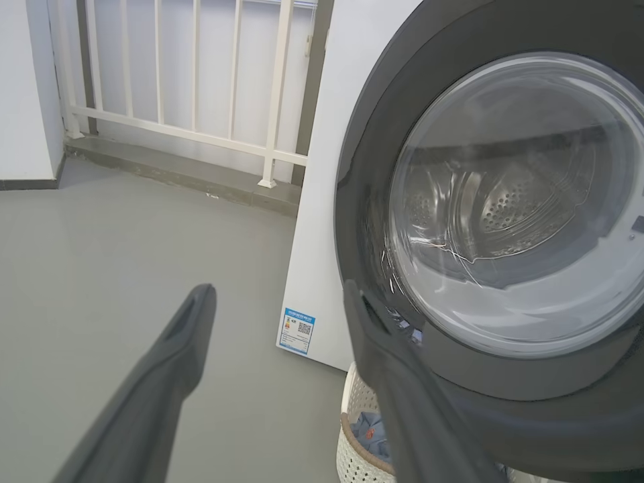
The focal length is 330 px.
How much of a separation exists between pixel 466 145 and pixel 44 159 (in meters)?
1.359

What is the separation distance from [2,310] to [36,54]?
34.28 inches

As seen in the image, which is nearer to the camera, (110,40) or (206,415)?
(206,415)

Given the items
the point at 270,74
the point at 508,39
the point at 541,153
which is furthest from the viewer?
the point at 270,74

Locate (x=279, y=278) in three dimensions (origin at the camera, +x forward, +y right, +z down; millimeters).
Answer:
(960, -125, 107)

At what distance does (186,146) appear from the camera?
4.725 feet

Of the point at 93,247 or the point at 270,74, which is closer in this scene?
the point at 93,247

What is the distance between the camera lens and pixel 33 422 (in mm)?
479

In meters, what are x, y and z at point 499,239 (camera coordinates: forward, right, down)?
(0.539, 0.271, -0.003)

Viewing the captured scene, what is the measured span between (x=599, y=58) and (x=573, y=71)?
26 millimetres

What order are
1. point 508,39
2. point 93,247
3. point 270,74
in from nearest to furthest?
point 508,39
point 93,247
point 270,74

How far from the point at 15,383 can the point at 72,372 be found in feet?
0.293

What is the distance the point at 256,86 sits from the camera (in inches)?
47.88

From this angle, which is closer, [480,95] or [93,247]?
[480,95]

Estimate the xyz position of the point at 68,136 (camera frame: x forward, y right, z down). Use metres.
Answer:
(1.364, -1.139, -0.472)

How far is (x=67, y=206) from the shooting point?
1102mm

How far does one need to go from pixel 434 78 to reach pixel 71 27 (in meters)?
1.493

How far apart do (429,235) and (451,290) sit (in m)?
0.099

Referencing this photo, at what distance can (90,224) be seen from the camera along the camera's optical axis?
102.7cm

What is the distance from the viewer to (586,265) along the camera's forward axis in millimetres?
506

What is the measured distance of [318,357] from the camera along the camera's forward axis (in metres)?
0.683

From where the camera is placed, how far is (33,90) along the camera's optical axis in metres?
0.980

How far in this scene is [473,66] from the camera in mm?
403
